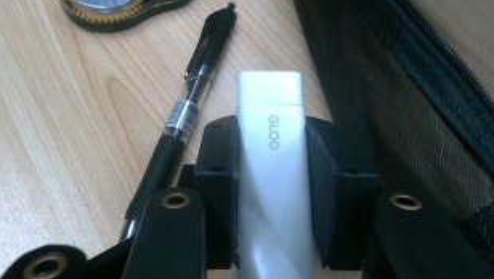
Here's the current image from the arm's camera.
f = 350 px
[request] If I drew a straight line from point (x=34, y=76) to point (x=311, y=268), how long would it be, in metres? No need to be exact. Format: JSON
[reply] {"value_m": 0.15}
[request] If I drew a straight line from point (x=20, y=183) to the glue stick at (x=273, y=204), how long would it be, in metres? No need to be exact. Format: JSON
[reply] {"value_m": 0.11}
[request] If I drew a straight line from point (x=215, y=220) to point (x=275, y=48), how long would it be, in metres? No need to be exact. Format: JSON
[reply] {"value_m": 0.14}
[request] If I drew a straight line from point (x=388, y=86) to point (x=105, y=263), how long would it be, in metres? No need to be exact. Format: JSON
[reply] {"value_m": 0.10}
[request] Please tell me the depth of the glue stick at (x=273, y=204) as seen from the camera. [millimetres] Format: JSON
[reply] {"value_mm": 92}
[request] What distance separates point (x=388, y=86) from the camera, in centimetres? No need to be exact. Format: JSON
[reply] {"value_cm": 12}
